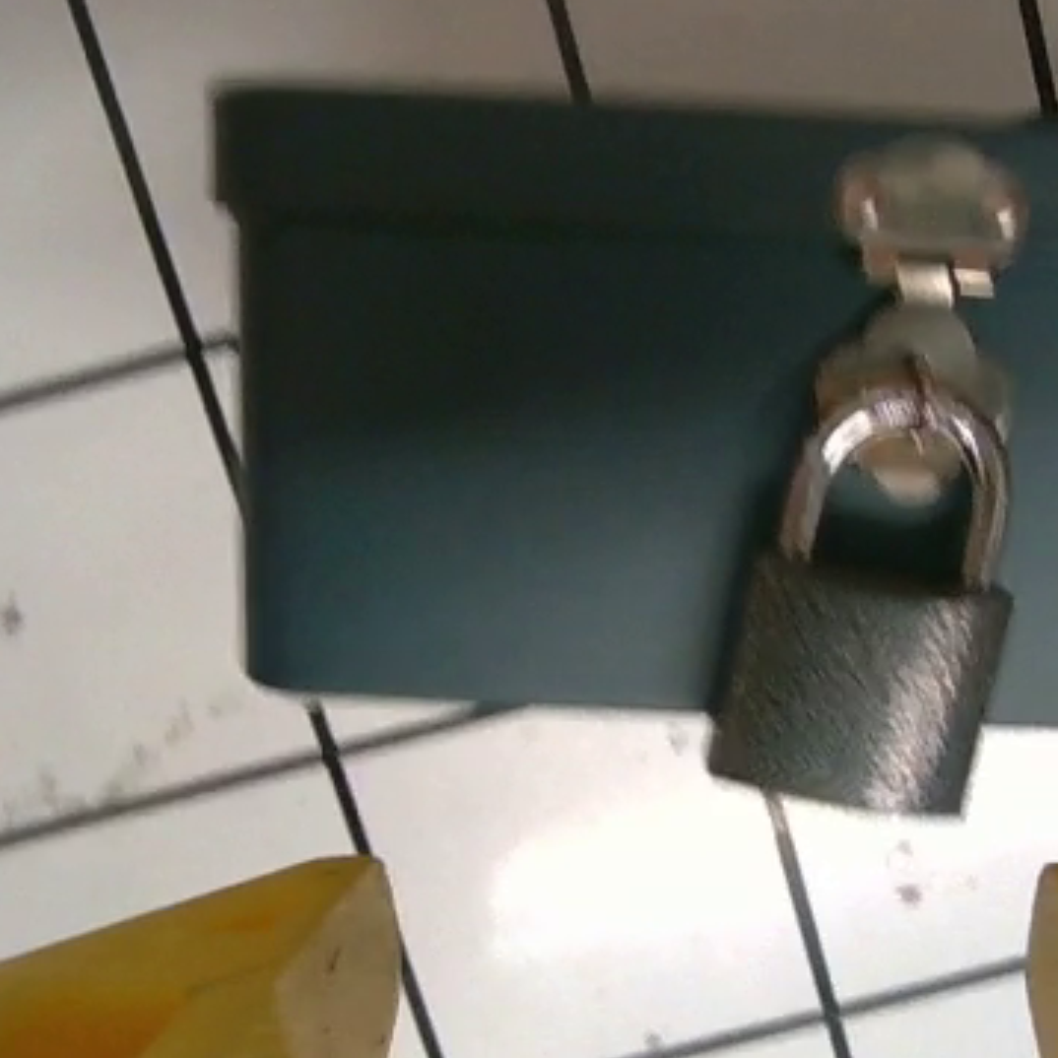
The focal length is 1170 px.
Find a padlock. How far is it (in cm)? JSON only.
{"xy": [858, 678], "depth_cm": 14.0}
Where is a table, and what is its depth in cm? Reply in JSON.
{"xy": [22, 755], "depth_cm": 27.9}
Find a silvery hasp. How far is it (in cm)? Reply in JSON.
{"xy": [932, 252], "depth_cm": 13.6}
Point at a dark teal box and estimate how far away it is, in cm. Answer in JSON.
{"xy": [495, 456], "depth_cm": 14.2}
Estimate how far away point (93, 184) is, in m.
0.257
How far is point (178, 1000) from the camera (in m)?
0.069
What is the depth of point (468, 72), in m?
0.255
